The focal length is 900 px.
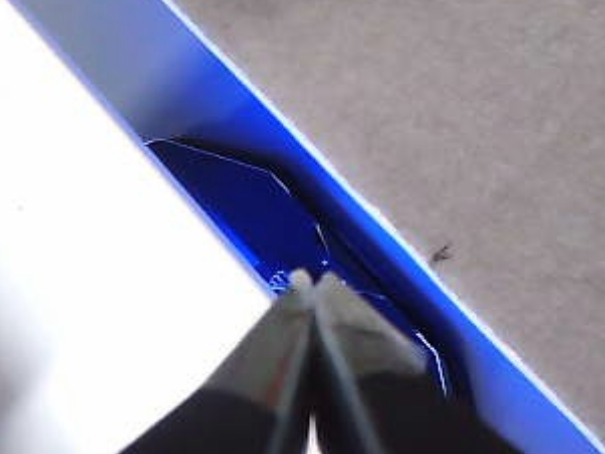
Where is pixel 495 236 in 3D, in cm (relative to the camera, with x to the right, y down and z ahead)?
(7.3, 0.3, 34.2)

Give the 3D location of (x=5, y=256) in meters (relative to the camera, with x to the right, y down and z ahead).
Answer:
(-0.123, 0.012, 0.382)

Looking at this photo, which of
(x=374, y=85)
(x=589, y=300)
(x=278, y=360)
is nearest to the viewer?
(x=278, y=360)

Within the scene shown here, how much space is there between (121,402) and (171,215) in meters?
0.07

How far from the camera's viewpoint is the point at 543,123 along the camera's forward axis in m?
0.34

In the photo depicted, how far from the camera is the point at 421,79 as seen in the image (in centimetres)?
35.2

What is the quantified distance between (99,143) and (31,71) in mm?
46

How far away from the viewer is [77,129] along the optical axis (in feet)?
1.25

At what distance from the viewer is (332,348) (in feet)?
0.36

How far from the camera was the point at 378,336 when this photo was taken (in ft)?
0.37

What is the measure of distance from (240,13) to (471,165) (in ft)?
0.38

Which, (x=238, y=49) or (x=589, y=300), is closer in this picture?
(x=589, y=300)

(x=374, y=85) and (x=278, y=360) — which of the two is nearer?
(x=278, y=360)

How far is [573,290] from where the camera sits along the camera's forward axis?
0.34 m

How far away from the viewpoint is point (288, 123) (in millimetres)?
361

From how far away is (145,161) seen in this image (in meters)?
0.37

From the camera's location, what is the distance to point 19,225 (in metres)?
0.38

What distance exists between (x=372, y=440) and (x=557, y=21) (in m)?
0.29

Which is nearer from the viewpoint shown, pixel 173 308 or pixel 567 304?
pixel 567 304

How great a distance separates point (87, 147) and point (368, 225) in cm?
12.1

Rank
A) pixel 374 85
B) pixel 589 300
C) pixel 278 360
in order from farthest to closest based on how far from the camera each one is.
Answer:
pixel 374 85 > pixel 589 300 > pixel 278 360

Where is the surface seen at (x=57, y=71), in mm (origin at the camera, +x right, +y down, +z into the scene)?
(-105, -66, 384)

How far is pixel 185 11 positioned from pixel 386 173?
0.359 ft
